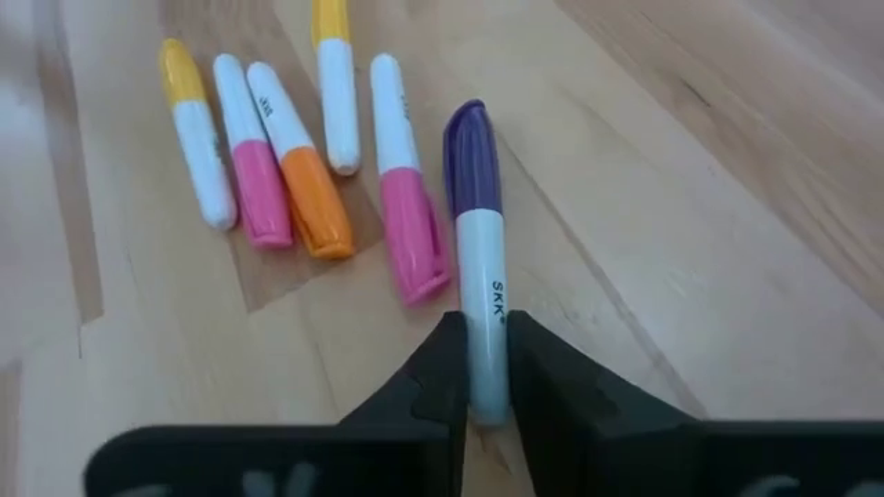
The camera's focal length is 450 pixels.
Of the purple-capped marker @ x=471, y=151 or the orange-capped marker @ x=318, y=207, which would a right-moving sweep hit last?
the purple-capped marker
To stack the orange-capped marker @ x=318, y=207 on top of the purple-capped marker @ x=471, y=151, which way across the picture must the orange-capped marker @ x=318, y=207 be moved, right or left?
right
